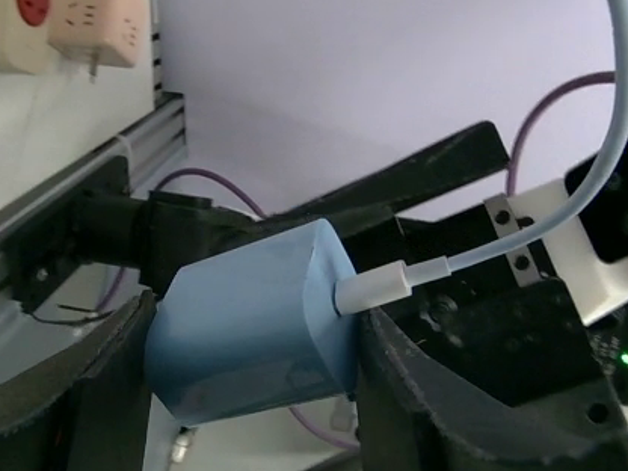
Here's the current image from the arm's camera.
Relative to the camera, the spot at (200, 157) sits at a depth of 31 in.
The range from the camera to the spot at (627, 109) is 5 in.
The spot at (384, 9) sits 27 in from the camera.
